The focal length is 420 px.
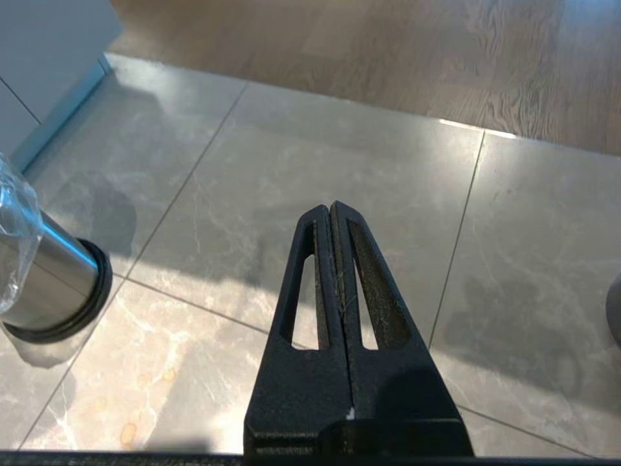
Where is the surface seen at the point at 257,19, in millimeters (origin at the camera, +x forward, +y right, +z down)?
(1173, -151, -607)

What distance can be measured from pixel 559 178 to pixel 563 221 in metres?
0.102

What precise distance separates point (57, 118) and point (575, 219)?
116.5cm

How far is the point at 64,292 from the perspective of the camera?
71.4cm

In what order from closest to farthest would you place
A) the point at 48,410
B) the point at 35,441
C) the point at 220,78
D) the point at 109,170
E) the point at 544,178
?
the point at 35,441
the point at 48,410
the point at 544,178
the point at 109,170
the point at 220,78

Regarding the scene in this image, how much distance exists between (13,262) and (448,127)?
2.838 feet

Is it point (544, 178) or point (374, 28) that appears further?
point (374, 28)

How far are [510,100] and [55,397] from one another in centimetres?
112.0

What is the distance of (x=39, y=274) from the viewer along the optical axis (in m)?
0.652

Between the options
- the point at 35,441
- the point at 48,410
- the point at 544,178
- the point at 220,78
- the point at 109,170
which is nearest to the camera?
the point at 35,441

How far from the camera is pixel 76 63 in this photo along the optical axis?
94.0 centimetres

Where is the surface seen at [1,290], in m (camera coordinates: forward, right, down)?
(0.573, -0.444, 0.083)

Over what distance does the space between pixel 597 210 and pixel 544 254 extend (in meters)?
0.154

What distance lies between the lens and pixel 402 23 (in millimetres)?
1125

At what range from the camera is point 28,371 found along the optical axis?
0.739 metres

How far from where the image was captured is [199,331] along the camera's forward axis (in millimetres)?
750

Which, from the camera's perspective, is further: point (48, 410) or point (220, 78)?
point (220, 78)

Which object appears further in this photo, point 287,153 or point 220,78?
point 220,78

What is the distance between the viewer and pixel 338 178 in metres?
0.890

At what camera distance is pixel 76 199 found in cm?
91.5

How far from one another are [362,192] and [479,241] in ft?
0.805

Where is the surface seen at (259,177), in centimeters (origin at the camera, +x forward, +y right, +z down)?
(90.7, -11.2, -12.0)

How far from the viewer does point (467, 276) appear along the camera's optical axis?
0.757 metres
